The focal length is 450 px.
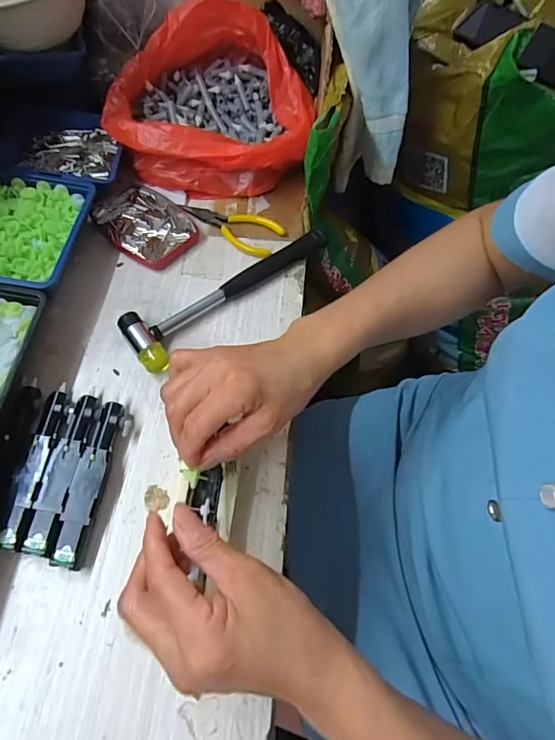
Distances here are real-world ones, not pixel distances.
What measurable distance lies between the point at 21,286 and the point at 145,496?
0.692 ft

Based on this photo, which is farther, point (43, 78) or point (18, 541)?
point (43, 78)

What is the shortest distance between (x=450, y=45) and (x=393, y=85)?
0.763 ft

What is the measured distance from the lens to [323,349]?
12.48 inches

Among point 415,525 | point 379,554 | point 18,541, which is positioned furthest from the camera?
point 379,554

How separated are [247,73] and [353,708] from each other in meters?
0.63

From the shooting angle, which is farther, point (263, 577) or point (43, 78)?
point (43, 78)

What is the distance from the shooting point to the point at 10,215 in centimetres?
40.3

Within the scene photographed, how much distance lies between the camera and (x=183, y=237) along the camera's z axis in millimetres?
470

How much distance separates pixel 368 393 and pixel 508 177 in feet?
1.03

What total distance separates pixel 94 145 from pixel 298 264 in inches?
11.50

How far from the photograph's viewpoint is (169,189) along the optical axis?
0.49 metres

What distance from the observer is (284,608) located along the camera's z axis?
9.74 inches

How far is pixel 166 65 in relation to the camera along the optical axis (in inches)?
19.85

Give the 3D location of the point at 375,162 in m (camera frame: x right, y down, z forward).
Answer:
(0.110, -0.245, 0.507)

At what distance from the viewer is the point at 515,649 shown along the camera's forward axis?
1.111 feet

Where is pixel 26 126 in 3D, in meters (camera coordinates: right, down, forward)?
(-0.303, -0.295, 0.465)

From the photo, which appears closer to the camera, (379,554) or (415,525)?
(415,525)

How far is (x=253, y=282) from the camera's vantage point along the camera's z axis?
447 millimetres

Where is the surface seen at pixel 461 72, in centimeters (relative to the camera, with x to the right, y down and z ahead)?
(20.4, -34.0, 49.0)

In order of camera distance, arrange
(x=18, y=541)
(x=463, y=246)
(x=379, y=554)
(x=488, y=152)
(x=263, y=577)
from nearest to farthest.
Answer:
1. (x=263, y=577)
2. (x=18, y=541)
3. (x=463, y=246)
4. (x=379, y=554)
5. (x=488, y=152)

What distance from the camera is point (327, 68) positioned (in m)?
0.44

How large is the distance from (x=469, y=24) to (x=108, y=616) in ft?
2.56
